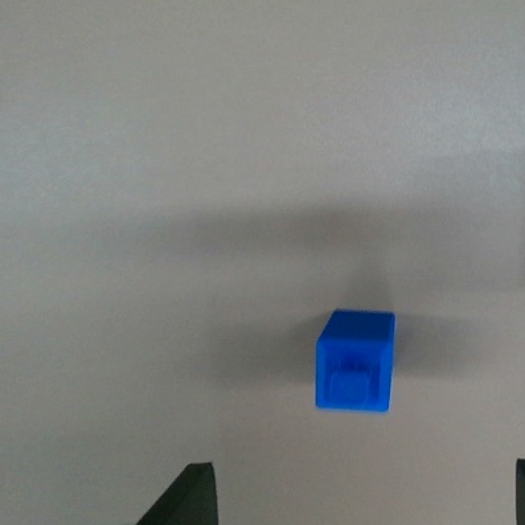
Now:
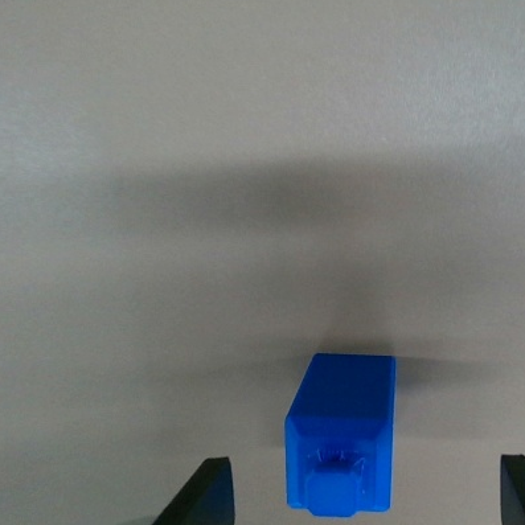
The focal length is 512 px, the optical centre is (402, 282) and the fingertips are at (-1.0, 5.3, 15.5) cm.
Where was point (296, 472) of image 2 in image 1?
[324, 378]
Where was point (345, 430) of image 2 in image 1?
[359, 348]
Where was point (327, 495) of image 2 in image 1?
[345, 389]
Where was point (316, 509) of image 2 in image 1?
[338, 400]
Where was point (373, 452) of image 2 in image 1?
[378, 364]
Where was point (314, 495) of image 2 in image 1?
[336, 388]
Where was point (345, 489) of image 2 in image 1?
[358, 386]
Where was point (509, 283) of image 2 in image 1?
[480, 259]
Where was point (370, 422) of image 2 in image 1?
[377, 343]
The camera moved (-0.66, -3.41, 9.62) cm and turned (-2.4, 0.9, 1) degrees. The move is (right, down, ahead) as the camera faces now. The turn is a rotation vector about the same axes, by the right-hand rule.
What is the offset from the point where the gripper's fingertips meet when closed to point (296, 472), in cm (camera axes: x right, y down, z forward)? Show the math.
In image 1: (324, 378)
Lens distortion: small
With the camera's turn undone = (324, 378) rotated by (2.4, -0.9, -1) degrees = (318, 358)
Disparity in y = 358 - 472 = -114 px
Pixels from centre = 358 - 282 = 76 px
Depth = (focal length * move down - pixels from centre * move ahead) / disparity = (512 * (-3.41) - 76 * 9.62) / (-114) = (-1745.92 - 731.12) / (-114) = -2477.04 / (-114) = 21.7 cm
Right of the camera = (x - centre x) * depth / focal length = (296 - 402) * 21.7 / 512 = -4.5 cm
Down from the camera = (y - centre y) * depth / focal length = (472 - 282) * 21.7 / 512 = 8.1 cm
Offset = (right, down, depth) - fingertips = (-4.5, 8.1, 21.7) - (-1.0, 5.3, 15.5) = (-3.5, 2.8, 6.2) cm
Would closing now pinch that exact spot? no
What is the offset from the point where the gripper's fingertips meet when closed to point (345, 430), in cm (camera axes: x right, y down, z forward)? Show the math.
In image 1: (359, 348)
Lens distortion: small
With the camera's turn undone = (359, 348) rotated by (2.4, -0.9, -1) degrees = (352, 327)
Disparity in y = 327 - 430 = -103 px
Pixels from centre = 327 - 282 = 45 px
Depth = (focal length * move down - pixels from centre * move ahead) / disparity = (512 * (-3.41) - 45 * 9.62) / (-103) = (-1745.92 - 432.9) / (-103) = -2178.82 / (-103) = 21.2 cm
Right of the camera = (x - centre x) * depth / focal length = (345 - 402) * 21.2 / 512 = -2.4 cm
Down from the camera = (y - centre y) * depth / focal length = (430 - 282) * 21.2 / 512 = 6.1 cm
Offset = (right, down, depth) - fingertips = (-2.4, 6.1, 21.2) - (-1.0, 5.3, 15.5) = (-1.4, 0.8, 5.7) cm
Would closing now pinch that exact spot? no
